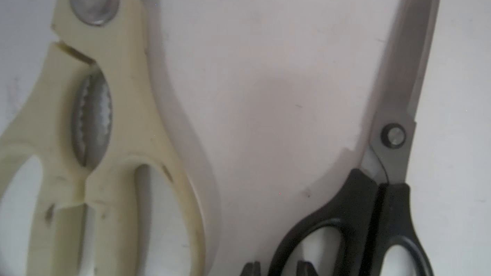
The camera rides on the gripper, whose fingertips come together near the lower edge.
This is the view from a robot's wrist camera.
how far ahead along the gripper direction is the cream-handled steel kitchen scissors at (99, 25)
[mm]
24 mm

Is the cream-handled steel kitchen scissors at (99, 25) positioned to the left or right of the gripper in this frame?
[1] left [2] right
1

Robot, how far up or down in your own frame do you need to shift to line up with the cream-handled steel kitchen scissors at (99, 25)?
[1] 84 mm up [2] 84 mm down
1

